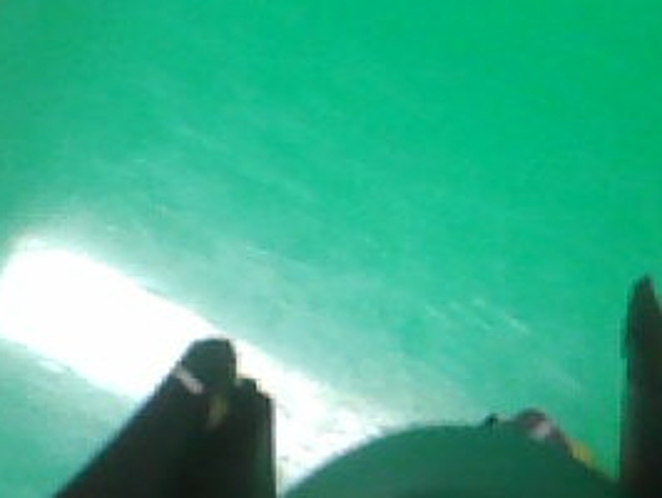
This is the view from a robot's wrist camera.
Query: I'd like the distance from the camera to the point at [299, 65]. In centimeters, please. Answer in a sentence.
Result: From the lens, the point at [299, 65] is about 21.8 cm away.
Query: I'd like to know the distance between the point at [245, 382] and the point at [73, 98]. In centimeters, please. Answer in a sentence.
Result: The Euclidean distance from the point at [245, 382] to the point at [73, 98] measures 12.3 cm.
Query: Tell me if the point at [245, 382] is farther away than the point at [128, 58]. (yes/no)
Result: no
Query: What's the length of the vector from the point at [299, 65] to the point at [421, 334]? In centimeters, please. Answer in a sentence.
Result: distance from the point at [299, 65] to the point at [421, 334] is roughly 5.3 cm
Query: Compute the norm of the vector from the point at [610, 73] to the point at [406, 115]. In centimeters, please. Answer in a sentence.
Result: The point at [610, 73] and the point at [406, 115] are 3.7 cm apart.
